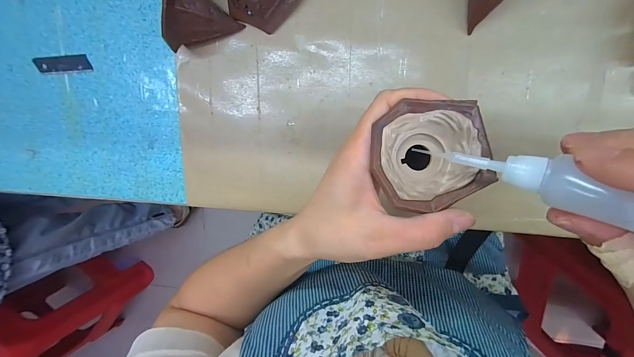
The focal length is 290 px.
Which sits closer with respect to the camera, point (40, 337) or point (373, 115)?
point (373, 115)

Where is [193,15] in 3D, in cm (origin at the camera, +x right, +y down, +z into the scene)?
(-10.6, -13.9, 24.7)

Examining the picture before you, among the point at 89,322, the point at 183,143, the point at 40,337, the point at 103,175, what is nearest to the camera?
the point at 183,143

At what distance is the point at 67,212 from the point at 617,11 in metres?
1.099

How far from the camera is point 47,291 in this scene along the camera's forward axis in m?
1.301

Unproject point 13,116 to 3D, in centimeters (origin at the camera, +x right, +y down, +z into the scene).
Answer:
(-35.7, -7.3, 34.0)

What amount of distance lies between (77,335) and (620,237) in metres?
1.561

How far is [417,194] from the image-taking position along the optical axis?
0.167 metres

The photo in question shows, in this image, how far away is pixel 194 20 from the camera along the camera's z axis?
25.1cm

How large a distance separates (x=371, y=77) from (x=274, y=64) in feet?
0.303

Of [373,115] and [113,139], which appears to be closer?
[373,115]

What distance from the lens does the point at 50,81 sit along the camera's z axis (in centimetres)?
32.0

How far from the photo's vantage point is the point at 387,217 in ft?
0.553

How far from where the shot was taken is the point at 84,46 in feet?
1.009

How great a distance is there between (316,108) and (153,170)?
0.195 meters

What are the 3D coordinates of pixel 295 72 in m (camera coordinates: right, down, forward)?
(-0.020, -0.100, 0.273)

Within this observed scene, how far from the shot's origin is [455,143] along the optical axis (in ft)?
0.532

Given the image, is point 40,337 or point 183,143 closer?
point 183,143

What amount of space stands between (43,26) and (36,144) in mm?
132

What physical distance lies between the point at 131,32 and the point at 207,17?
103 mm

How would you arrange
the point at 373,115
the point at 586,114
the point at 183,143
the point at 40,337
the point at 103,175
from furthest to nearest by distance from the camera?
1. the point at 40,337
2. the point at 103,175
3. the point at 183,143
4. the point at 586,114
5. the point at 373,115

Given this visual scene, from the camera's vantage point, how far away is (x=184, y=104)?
297 millimetres

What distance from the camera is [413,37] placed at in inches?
9.86
